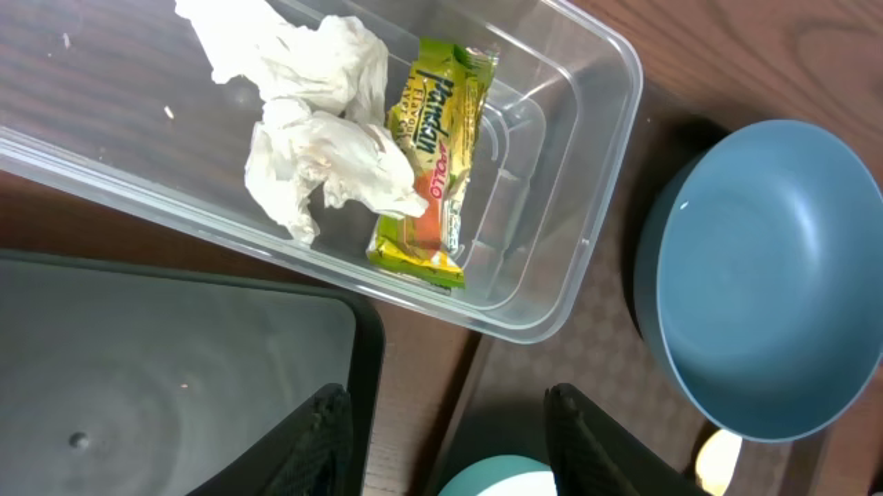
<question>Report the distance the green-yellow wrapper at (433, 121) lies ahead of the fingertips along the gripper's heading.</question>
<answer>16.9 cm.</answer>
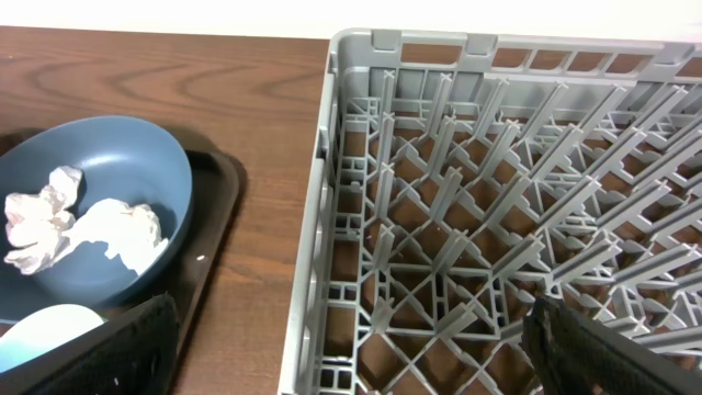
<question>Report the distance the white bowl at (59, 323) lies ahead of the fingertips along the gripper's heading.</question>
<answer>10.2 cm.</answer>
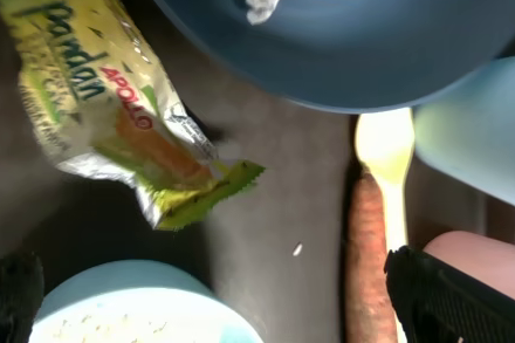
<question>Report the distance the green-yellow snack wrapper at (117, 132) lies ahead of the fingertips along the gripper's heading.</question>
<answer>6.9 cm.</answer>
